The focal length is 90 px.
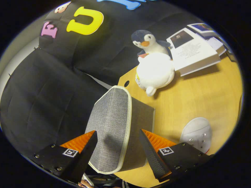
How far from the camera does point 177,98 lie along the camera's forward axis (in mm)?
250

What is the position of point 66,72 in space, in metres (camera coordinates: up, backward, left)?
(0.315, -0.855, 0.714)

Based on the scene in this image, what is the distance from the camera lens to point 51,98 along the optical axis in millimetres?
694

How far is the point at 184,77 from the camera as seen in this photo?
0.858ft

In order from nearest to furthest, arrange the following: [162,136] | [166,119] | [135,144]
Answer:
1. [135,144]
2. [162,136]
3. [166,119]

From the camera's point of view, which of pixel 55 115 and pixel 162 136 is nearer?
pixel 162 136

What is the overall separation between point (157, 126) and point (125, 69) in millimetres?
645

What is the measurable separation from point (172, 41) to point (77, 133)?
1.161m

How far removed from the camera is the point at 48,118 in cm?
60.0

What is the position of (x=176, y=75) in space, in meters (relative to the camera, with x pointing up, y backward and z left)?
(0.086, -0.296, -0.206)

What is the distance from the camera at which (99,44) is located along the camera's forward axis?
560mm

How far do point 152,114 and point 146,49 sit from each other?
311 mm

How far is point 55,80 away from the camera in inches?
30.15

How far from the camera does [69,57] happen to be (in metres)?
0.763

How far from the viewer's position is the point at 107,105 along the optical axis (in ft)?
0.639

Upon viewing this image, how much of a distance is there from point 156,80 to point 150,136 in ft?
0.738

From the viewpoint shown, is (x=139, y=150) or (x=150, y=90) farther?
(x=150, y=90)
